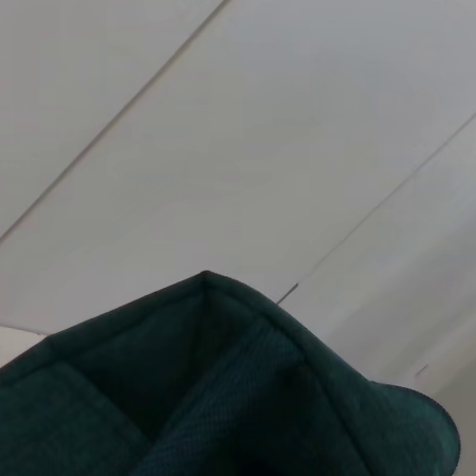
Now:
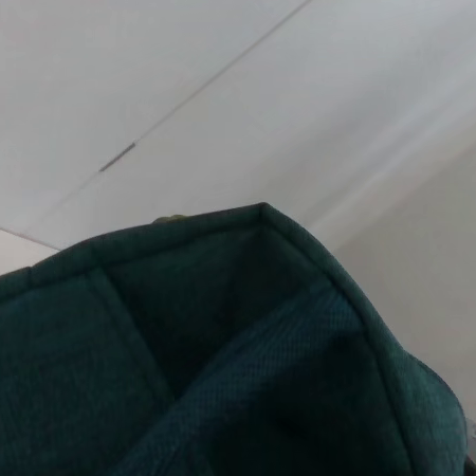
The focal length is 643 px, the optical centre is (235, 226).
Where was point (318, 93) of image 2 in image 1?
[453, 216]
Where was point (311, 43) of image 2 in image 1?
[439, 182]
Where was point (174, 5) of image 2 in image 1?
[319, 187]
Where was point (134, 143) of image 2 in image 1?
[298, 283]
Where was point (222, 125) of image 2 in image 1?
[367, 258]
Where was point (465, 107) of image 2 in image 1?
out of view
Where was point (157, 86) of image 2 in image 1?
[310, 242]
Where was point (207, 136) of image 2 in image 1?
[355, 269]
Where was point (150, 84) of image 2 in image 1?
[305, 242]
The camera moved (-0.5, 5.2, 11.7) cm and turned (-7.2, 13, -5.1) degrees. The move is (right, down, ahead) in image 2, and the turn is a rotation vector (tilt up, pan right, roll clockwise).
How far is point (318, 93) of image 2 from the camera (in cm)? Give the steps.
Same point in image 1: (453, 216)
Lens distortion: small
With the camera's turn undone = (453, 216) rotated by (7.2, -13, 5.1) degrees = (304, 149)
Disparity in y = 149 − 93 = 56 px
Pixels from centre = 149 − 226 = -77 px
Depth = (focal length × move down − pixels from centre × move ahead) ÷ disparity = (643 × 5.2 − (-77) × 11.7) ÷ 56 = (3343.6 − (-900.9)) ÷ 56 = 4244.5 ÷ 56 = 75.8 cm
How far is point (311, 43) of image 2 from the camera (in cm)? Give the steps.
Same point in image 1: (439, 182)
Lens distortion: small
With the camera's turn undone = (439, 182) rotated by (7.2, -13, 5.1) degrees = (295, 115)
Disparity in y = 115 − 43 = 72 px
Pixels from centre = 115 − 226 = -111 px
Depth = (focal length × move down − pixels from centre × move ahead) ÷ disparity = (643 × 5.2 − (-111) × 11.7) ÷ 72 = (3343.6 − (-1298.7)) ÷ 72 = 4642.3 ÷ 72 = 64.5 cm
